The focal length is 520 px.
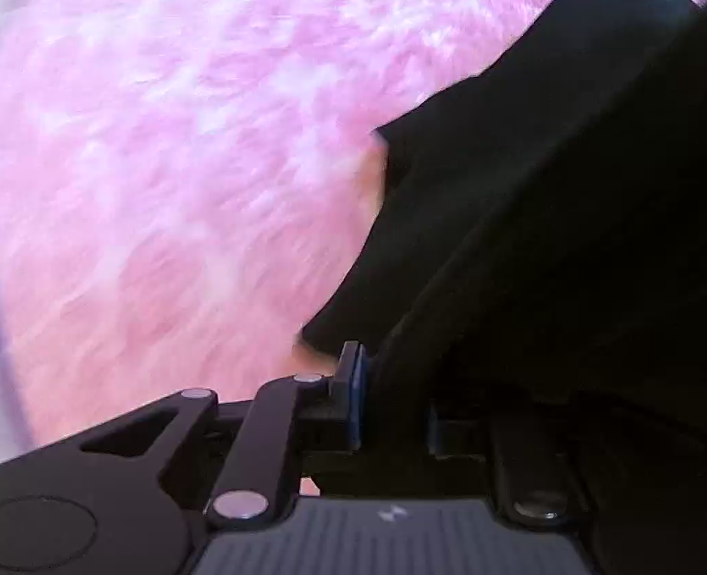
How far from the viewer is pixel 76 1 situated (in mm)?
601

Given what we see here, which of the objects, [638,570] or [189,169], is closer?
[638,570]

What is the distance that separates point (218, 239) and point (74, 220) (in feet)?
0.766

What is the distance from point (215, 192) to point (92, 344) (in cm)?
20.7

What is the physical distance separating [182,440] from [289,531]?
3.1cm

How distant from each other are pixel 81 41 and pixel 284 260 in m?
0.483

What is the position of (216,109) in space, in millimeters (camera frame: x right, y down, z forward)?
(-122, -154, 425)

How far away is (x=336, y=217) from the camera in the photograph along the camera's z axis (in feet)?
1.155

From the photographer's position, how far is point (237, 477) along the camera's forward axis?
7.5 centimetres

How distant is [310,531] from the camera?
64mm

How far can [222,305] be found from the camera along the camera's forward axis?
392mm

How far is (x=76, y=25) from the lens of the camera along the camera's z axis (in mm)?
585

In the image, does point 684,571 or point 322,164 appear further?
point 322,164

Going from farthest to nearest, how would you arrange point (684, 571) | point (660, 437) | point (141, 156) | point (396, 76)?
point (141, 156) → point (396, 76) → point (660, 437) → point (684, 571)

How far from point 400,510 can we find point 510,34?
1.048 feet

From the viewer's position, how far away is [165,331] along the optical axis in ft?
1.375

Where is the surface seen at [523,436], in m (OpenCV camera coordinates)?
(0.029, 0.026, 0.085)

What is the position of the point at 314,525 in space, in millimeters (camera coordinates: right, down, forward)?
(-6, 32, 65)

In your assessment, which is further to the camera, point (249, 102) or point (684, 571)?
point (249, 102)

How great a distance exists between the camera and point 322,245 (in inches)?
13.95

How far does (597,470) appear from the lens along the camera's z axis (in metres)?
0.072

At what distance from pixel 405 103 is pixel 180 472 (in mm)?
304

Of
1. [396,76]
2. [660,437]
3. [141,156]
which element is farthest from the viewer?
[141,156]
